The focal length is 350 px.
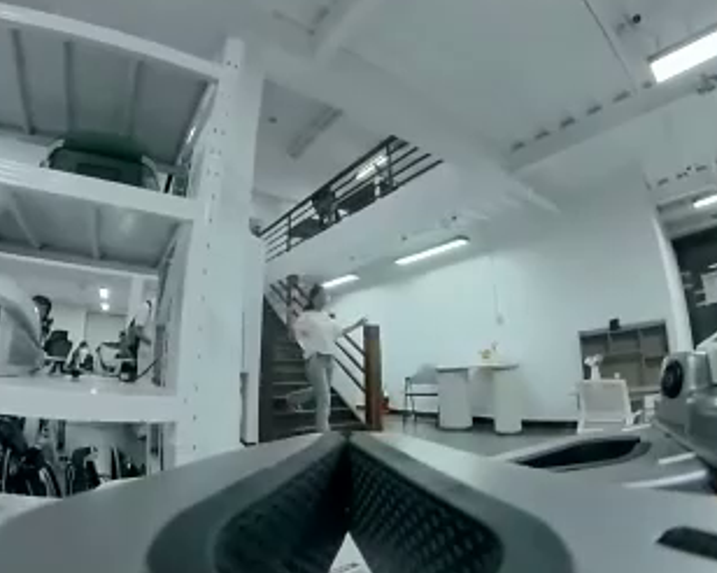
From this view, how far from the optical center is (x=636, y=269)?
3010 millimetres

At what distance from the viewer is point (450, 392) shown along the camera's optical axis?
13.534 ft

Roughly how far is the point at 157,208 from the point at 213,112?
0.32 m

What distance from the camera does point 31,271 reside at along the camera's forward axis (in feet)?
14.10

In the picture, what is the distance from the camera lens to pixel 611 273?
10.471 ft

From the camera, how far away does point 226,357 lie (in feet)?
3.67

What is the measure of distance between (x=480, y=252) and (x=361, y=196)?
182.9 cm

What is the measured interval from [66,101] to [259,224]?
609.2cm

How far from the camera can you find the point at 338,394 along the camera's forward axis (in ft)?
13.84

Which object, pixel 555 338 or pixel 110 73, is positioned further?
pixel 555 338

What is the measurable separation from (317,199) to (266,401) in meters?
3.55

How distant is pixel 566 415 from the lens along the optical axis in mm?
3287

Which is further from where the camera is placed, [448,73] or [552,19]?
[448,73]

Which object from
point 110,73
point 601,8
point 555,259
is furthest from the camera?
point 555,259

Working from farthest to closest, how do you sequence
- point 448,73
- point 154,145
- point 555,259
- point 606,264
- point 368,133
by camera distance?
point 368,133, point 555,259, point 606,264, point 448,73, point 154,145

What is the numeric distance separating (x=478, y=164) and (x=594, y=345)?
7.195ft

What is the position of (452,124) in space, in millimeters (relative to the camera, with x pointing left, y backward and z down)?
(-719, -2448, -1211)

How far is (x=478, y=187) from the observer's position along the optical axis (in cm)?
337.6

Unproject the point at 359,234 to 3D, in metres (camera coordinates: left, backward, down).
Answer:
(-0.017, -4.535, -0.683)

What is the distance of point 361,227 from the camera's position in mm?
4369

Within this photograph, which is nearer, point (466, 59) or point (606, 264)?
point (466, 59)

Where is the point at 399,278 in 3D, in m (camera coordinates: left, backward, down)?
(-0.610, -5.230, -0.119)

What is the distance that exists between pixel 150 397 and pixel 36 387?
0.698 ft
